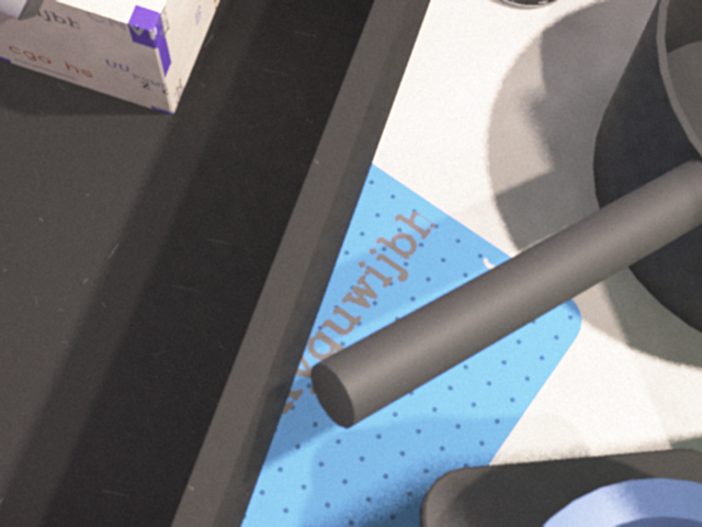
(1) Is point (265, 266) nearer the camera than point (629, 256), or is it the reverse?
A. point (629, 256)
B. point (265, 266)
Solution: A
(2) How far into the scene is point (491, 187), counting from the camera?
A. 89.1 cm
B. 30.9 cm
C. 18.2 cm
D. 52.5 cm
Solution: D
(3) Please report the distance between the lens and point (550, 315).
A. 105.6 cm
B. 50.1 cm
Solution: B
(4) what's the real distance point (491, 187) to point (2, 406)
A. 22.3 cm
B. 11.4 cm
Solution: A
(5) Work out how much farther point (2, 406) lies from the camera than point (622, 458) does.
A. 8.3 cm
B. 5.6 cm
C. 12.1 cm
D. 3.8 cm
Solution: A
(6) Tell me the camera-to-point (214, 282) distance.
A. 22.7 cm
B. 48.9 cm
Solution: B
